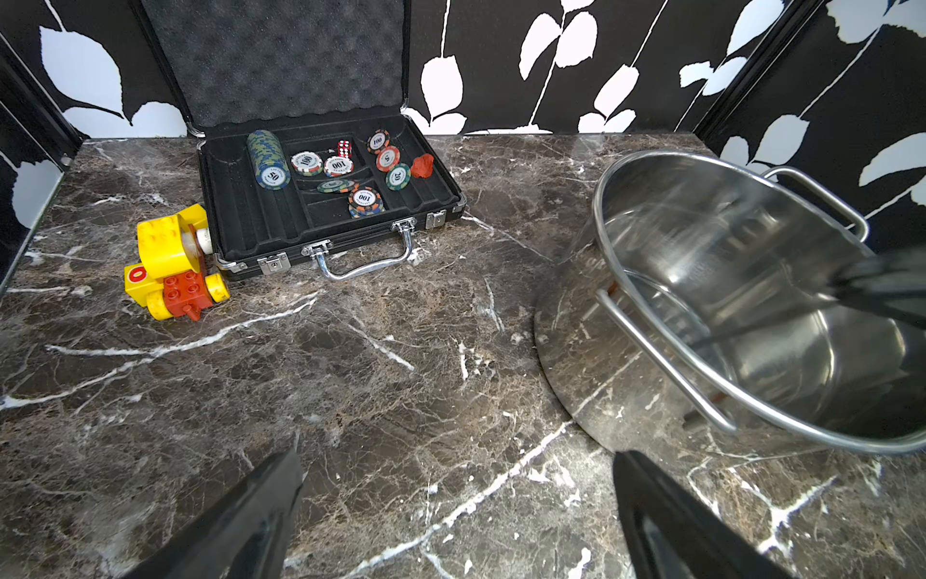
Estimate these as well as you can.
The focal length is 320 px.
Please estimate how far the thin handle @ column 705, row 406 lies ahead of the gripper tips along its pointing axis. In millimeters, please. 76 mm
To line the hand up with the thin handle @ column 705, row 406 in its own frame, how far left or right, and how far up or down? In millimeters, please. 148 mm right, 60 mm down
